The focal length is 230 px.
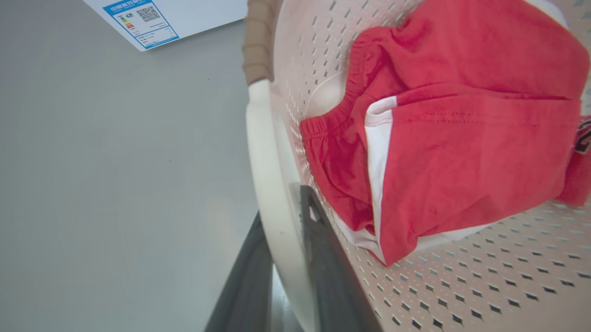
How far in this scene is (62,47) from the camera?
44.9 centimetres

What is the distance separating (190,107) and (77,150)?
24.6 cm

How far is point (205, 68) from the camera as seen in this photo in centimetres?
45.1

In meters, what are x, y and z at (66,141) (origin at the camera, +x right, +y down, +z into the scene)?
(-0.462, -0.069, 0.440)

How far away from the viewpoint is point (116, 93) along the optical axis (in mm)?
446

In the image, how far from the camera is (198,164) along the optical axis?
1.443ft

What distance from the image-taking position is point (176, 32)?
1.347 ft

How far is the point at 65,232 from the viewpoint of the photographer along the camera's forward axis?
42.6cm

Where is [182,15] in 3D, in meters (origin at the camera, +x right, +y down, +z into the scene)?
(-0.192, -0.275, 0.377)

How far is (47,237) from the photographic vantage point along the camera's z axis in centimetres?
42.5

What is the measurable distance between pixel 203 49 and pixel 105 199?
1.169 ft

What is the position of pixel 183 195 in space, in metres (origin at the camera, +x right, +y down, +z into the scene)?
(-0.214, 0.039, 0.434)

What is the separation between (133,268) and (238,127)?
0.34 metres

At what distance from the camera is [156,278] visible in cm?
41.9

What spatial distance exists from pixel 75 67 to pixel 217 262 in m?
0.50

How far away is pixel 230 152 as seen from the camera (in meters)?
0.44

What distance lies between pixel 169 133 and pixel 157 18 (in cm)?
19.8

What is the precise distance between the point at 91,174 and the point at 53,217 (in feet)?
0.39
